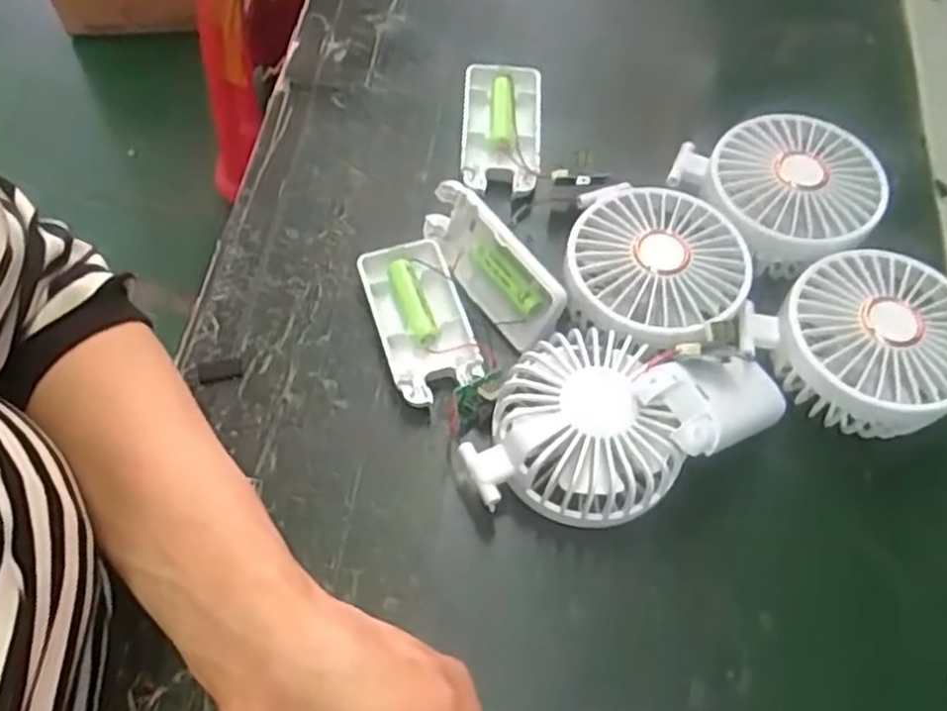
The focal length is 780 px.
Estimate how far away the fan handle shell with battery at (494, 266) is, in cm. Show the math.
Edge pixels: (435, 193), (554, 327)
Real size ≈ 9.1 cm
Size in pixels = √((554 - 435)² + (327 - 193)²) = 179 px
Depth = focal length · real size / size in pixels = 780 · 9.1 / 179 = 39.7 cm
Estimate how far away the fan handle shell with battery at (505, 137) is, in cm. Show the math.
Edge pixels: (522, 66), (516, 196)
Real size ≈ 7.6 cm
Size in pixels = √((522 - 516)² + (196 - 66)²) = 130 px
Depth = focal length · real size / size in pixels = 780 · 7.6 / 130 = 45.6 cm
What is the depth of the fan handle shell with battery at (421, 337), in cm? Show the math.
Edge pixels: (373, 251), (427, 416)
Real size ≈ 8.9 cm
Size in pixels = √((427 - 373)² + (416 - 251)²) = 174 px
Depth = focal length · real size / size in pixels = 780 · 8.9 / 174 = 39.9 cm
